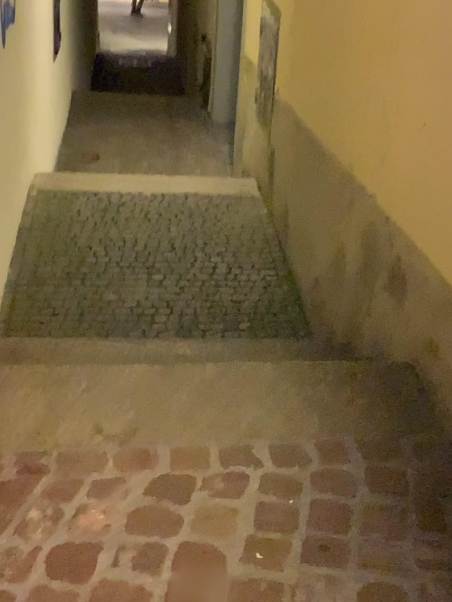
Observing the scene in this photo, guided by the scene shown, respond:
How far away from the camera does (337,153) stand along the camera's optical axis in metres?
3.34

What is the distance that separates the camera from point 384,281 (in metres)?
2.73

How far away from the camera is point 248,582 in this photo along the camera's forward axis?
1705 mm

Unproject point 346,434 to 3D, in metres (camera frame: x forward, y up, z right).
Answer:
(2.16, -0.31, 0.29)

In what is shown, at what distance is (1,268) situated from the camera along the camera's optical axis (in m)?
3.89

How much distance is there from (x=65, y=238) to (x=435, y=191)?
9.58ft

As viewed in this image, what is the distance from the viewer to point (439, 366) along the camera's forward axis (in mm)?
2224

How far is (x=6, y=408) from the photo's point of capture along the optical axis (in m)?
2.21

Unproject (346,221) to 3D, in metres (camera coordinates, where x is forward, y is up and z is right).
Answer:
(3.20, 0.28, 0.43)

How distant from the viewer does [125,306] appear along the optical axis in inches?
161

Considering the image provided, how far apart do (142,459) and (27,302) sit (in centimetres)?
214

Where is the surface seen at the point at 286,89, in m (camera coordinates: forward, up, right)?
(4.47, 1.07, 0.31)

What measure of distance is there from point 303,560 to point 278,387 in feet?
2.24

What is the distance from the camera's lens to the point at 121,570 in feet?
5.66

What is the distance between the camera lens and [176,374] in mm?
2449
